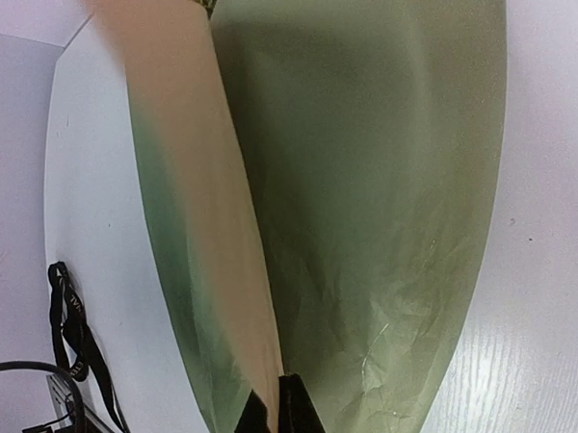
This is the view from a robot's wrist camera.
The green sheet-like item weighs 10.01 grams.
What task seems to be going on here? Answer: The gripper seems to be handling or lifting a thin, flexible sheet-like item.
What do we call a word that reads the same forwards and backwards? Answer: A word that reads the same both ways is called a palindrome.
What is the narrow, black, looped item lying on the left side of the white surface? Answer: It looks like a black fabric strap or lanyard.
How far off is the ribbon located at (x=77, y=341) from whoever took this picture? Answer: 42.0 centimeters
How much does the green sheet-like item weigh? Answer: 10.01 grams
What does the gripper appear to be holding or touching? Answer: A thin peach-coloured strip or flap
